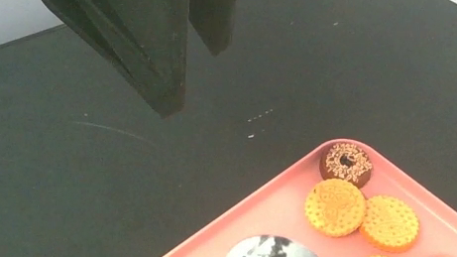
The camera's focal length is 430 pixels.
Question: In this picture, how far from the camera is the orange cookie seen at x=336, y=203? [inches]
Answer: 13.4 inches.

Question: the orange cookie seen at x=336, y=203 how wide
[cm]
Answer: 4.6 centimeters.

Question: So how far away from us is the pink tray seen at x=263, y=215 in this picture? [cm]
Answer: 34.5 centimeters.

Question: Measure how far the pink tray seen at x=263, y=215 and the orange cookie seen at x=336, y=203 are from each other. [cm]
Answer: 5.9 centimeters.

